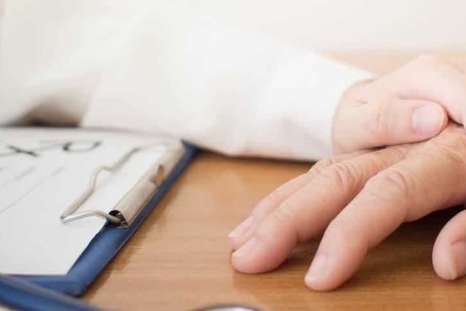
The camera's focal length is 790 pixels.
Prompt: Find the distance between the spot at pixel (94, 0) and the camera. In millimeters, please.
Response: 716 millimeters.

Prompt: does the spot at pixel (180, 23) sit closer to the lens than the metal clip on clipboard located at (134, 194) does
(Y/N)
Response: N.

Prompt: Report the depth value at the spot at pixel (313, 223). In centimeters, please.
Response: 46.5 centimeters.

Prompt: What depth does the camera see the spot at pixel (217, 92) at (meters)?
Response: 0.685 meters.

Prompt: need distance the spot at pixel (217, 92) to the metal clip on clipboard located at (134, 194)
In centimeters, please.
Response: 18.5 centimeters.

